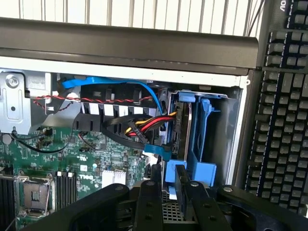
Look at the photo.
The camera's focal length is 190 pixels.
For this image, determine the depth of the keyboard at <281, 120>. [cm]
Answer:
31.8 centimeters.
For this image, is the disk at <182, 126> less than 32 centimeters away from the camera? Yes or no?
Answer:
Yes.
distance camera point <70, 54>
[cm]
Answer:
18.0 centimeters.
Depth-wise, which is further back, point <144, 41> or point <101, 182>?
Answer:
Point <101, 182>.
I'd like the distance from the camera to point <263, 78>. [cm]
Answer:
32.2 centimeters.
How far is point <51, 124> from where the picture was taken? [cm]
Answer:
36.1 centimeters.
